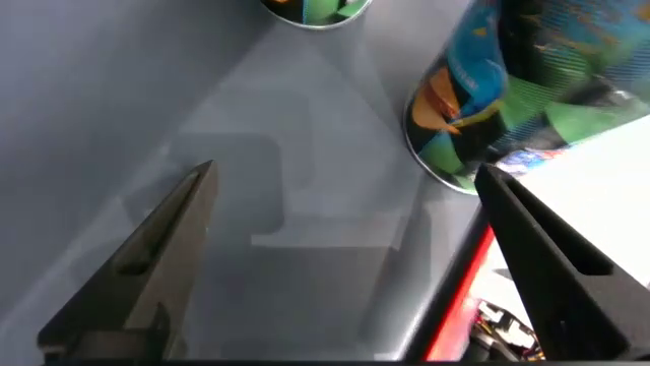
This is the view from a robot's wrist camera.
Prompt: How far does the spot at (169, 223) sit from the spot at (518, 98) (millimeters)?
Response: 104

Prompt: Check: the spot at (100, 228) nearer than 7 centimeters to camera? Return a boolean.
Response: False

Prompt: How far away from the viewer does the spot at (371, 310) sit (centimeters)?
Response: 13.6

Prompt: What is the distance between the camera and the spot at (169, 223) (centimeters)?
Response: 9.3

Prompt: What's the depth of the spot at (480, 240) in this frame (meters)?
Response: 0.151

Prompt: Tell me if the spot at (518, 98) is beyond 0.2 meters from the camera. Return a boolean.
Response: False

